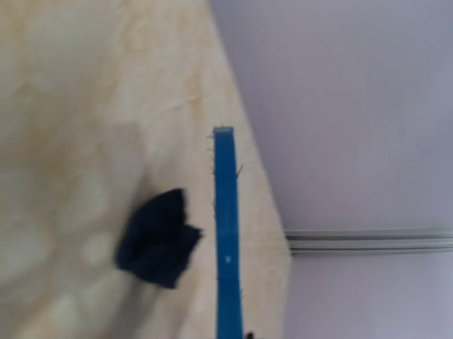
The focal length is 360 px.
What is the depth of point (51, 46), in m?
0.135
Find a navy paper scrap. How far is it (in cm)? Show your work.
Pixel: (157, 238)
Endpoints: (140, 279), (184, 190)
Apparent size = sqrt((184 - 140)^2 + (279 - 190)^2) = 99 px
True size ≈ 5.7 cm
Distance from the camera = focal length * true size / apparent size = 360 * 5.7 / 99 = 20.7 cm
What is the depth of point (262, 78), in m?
0.405
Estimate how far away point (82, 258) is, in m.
0.146
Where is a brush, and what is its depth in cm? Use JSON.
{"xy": [226, 233], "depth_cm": 11.6}
